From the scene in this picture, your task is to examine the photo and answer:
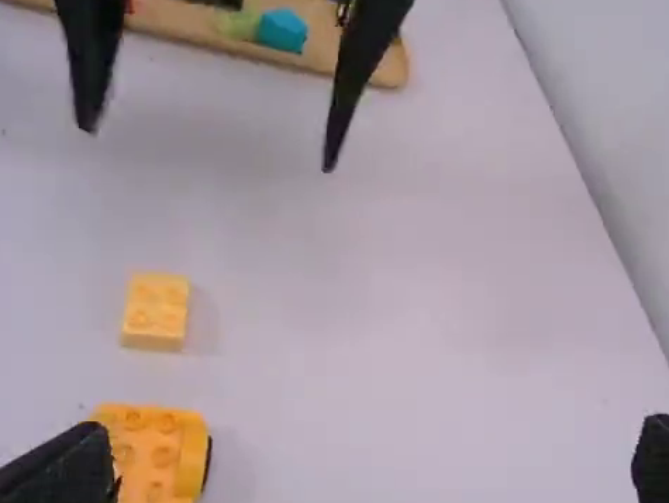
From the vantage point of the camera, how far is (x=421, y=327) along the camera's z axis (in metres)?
0.383

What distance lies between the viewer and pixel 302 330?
0.350m

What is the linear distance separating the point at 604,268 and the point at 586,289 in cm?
4.3

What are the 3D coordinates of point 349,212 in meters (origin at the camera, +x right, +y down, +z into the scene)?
(0.012, -0.030, 0.421)

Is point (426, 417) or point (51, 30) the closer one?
point (426, 417)

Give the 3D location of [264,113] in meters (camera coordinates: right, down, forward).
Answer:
(-0.056, -0.112, 0.451)

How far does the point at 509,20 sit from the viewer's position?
714 millimetres

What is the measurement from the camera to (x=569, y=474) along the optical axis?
355 millimetres

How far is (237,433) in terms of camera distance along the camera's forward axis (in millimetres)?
302

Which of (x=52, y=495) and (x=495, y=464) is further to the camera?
(x=495, y=464)

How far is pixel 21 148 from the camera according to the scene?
35.8cm

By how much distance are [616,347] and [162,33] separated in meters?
0.452

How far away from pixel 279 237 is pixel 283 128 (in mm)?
108

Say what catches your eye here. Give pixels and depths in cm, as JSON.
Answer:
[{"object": "teal block", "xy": [282, 33], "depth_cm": 47.6}]

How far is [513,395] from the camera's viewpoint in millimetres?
376

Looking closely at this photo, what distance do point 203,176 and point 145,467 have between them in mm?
205

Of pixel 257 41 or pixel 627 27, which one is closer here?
pixel 257 41

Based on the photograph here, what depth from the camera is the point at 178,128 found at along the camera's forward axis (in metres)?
0.410
